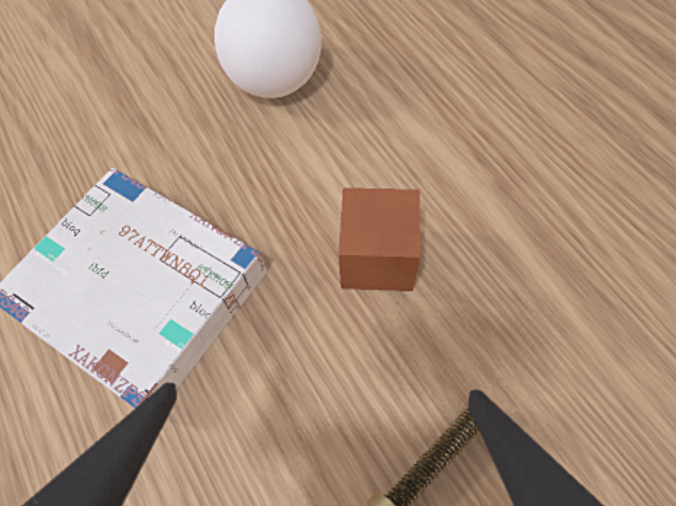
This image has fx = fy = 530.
Between the cube located at 379,238 and the ball located at 267,38, the lens is nearest to the cube.
From the viewpoint of this photo, the box located at 131,287 is 10.8 in away.
Looking at the bolt located at 422,473 and the surface at 234,19, the camera sits closer to the bolt located at 422,473.
